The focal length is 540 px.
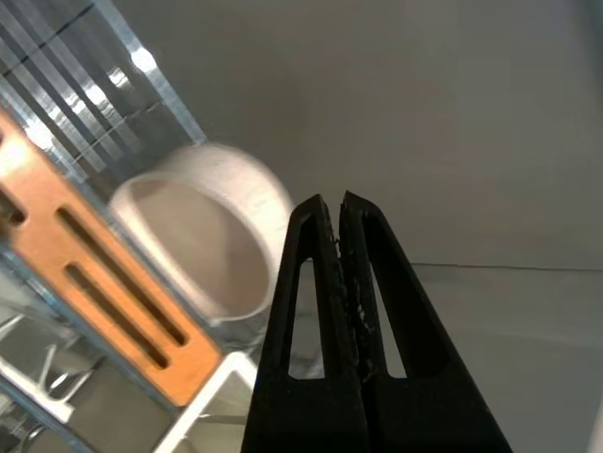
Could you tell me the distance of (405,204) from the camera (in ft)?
1.277

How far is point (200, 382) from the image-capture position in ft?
1.060

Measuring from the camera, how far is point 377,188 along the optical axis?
39.6 cm

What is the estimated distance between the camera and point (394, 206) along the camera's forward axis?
1.298ft

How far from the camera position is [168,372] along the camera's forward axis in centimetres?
31.0

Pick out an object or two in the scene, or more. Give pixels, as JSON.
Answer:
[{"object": "bowl", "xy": [199, 233]}]
